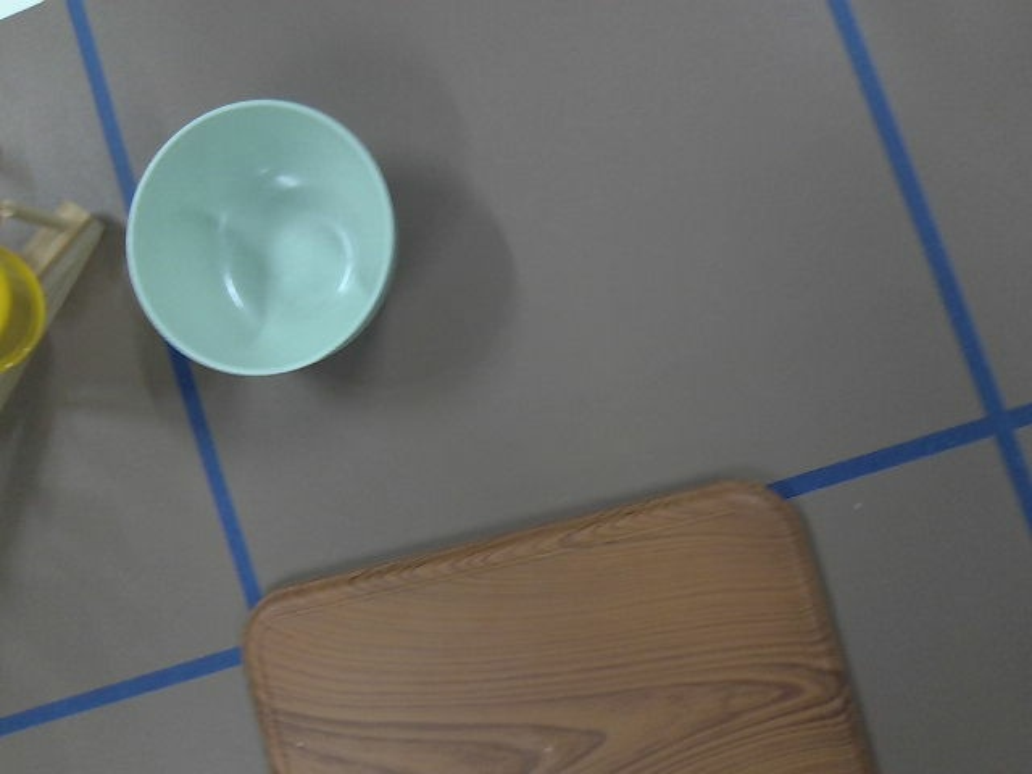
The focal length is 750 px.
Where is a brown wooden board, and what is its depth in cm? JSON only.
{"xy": [647, 637], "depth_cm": 37.4}
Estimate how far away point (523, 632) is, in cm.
38.3
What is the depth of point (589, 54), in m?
0.41
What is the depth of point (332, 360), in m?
0.42
